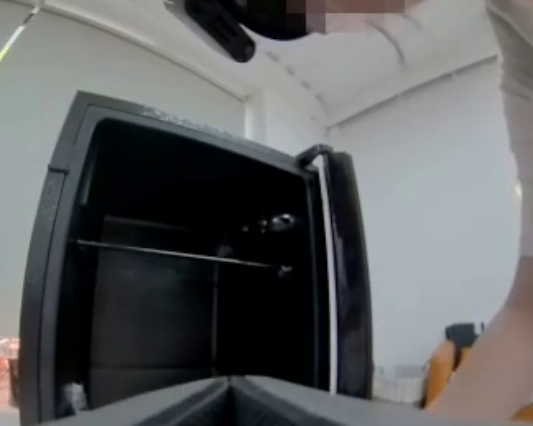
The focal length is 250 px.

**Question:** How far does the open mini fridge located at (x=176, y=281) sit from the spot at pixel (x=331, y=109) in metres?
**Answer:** about 2.71 m

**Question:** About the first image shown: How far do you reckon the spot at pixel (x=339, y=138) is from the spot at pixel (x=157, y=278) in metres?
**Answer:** about 2.60 m

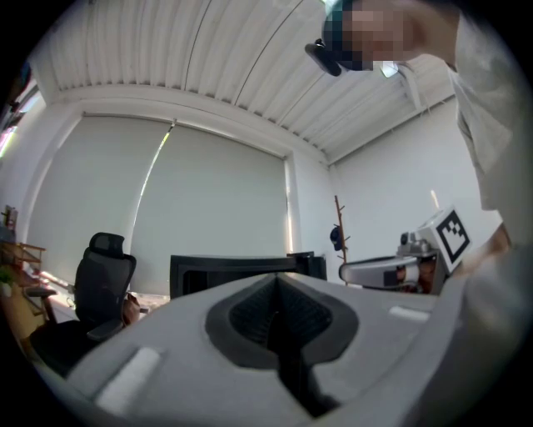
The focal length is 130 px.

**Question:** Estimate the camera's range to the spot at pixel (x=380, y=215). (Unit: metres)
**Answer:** about 1.52 m

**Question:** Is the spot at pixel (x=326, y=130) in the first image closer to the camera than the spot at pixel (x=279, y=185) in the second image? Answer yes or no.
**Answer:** no

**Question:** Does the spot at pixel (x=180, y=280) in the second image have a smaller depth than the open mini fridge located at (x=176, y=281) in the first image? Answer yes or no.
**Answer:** yes

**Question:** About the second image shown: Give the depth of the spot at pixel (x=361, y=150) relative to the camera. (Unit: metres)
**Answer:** about 1.85 m

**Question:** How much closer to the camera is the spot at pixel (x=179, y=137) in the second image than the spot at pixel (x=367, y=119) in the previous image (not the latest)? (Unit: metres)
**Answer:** 1.32 m

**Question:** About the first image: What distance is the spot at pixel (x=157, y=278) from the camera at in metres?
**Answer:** about 0.49 m

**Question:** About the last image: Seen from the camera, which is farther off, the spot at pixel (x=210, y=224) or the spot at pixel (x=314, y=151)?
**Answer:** the spot at pixel (x=314, y=151)

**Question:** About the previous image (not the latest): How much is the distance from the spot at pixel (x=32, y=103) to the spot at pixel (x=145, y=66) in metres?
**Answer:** about 0.81 m

